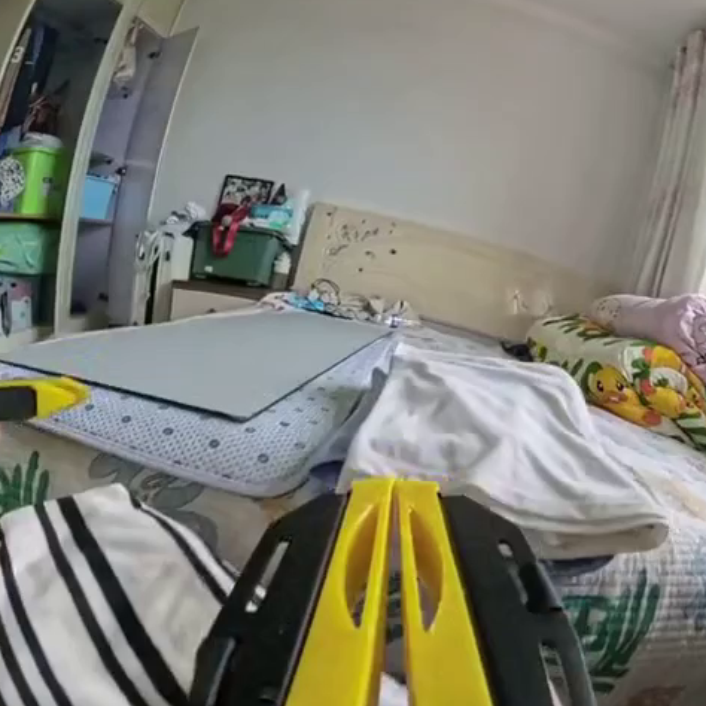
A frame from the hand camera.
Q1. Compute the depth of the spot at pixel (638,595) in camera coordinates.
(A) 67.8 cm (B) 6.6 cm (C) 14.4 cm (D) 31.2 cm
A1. (D) 31.2 cm

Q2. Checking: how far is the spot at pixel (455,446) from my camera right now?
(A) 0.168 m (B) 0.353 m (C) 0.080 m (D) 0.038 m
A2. (B) 0.353 m

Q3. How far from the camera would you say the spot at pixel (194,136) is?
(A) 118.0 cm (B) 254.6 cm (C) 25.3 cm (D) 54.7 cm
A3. (B) 254.6 cm

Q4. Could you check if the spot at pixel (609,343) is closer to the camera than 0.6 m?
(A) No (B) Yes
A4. (A) No

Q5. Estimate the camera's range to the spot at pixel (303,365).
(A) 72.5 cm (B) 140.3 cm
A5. (A) 72.5 cm

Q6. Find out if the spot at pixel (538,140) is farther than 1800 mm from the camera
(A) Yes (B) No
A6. (A) Yes

